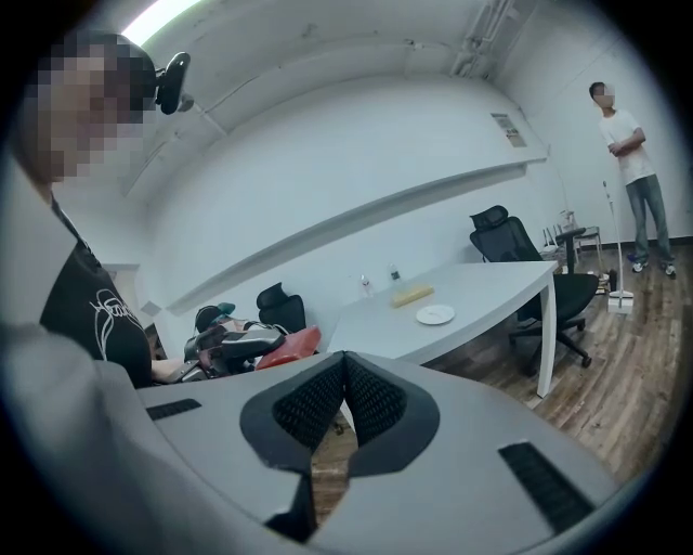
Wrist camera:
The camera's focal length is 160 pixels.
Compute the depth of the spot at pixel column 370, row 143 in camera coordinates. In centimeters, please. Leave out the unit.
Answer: 121.4
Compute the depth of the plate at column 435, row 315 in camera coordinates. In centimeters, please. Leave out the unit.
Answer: 53.4
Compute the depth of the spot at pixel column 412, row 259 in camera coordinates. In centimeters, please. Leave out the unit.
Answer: 137.3
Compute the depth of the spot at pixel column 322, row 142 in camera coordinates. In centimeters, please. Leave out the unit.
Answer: 123.5
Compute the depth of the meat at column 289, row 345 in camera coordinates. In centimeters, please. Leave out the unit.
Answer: 15.3
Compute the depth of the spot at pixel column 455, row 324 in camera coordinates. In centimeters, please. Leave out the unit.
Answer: 43.1
